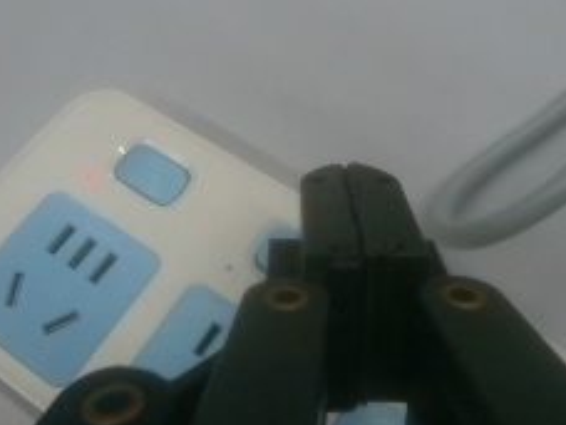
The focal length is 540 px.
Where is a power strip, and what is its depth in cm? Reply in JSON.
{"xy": [88, 272], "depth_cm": 12.2}
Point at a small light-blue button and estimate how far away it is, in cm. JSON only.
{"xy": [150, 172], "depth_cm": 13.5}
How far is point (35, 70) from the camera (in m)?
0.18
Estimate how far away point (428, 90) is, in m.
0.19
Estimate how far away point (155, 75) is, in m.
0.18
